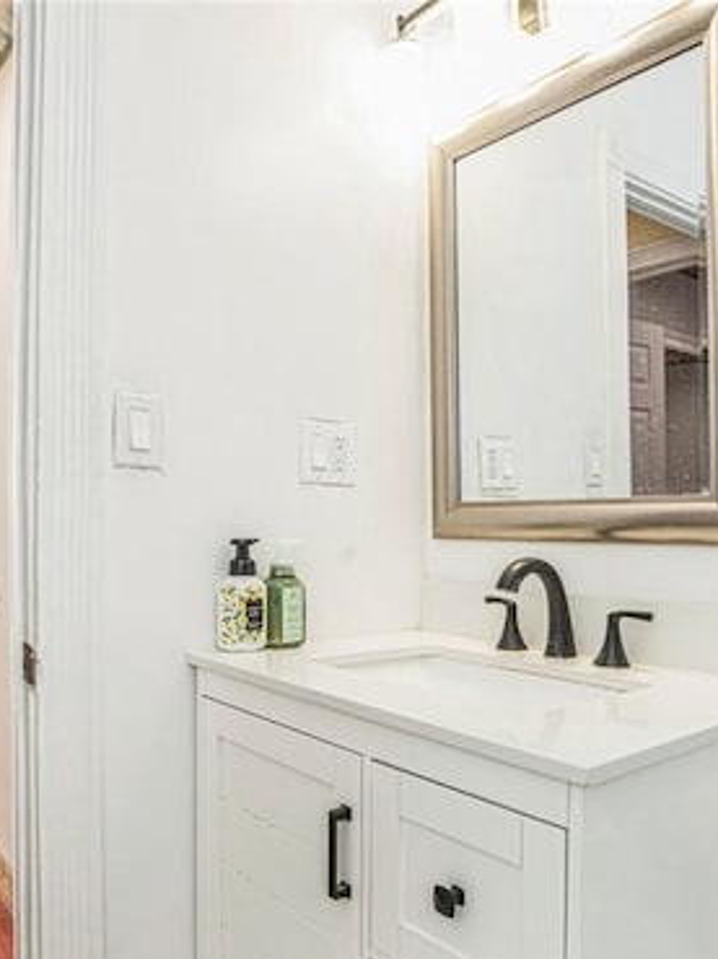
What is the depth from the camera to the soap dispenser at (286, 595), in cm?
136.9
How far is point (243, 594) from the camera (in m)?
1.327
